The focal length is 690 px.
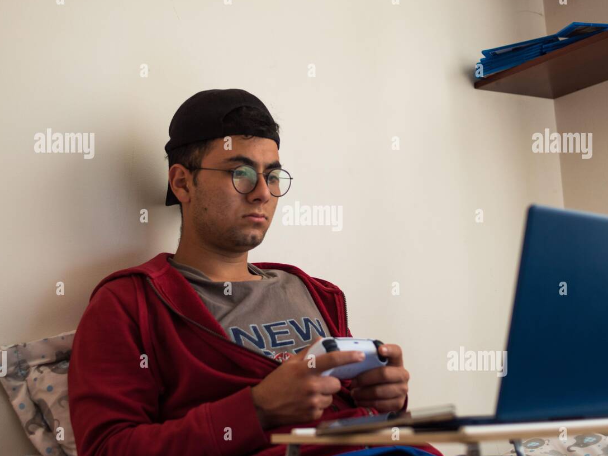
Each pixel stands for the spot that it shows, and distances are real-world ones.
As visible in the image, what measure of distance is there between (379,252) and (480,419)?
4.15ft

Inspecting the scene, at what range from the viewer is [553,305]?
85cm

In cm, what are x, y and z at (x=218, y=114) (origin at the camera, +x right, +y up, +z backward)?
(-19, 25, -155)

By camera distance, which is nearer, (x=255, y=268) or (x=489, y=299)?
(x=255, y=268)

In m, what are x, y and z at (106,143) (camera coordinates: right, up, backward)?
(-0.48, 0.20, -1.67)

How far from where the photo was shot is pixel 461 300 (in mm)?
2226

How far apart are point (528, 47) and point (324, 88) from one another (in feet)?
2.43

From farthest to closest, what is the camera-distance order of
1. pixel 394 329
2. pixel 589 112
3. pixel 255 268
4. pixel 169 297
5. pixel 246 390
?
1. pixel 589 112
2. pixel 394 329
3. pixel 255 268
4. pixel 169 297
5. pixel 246 390

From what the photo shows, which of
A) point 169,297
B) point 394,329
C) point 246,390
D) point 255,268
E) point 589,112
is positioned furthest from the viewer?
point 589,112

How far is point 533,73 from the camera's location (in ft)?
7.60

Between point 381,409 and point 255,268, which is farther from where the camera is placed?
point 255,268

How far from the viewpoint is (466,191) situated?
7.57 ft

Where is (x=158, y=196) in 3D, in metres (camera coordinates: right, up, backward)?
(-0.36, 0.08, -1.73)

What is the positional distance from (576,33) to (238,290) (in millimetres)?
1421

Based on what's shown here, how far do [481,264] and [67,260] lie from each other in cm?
135

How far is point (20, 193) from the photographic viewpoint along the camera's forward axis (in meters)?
1.54

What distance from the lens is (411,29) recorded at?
2288 millimetres

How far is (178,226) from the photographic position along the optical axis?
175cm

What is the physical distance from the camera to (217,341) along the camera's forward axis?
1350 millimetres

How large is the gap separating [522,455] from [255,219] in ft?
2.45

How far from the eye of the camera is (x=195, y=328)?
1359mm

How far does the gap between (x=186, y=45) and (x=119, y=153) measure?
0.37 metres

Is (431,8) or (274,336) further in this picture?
(431,8)
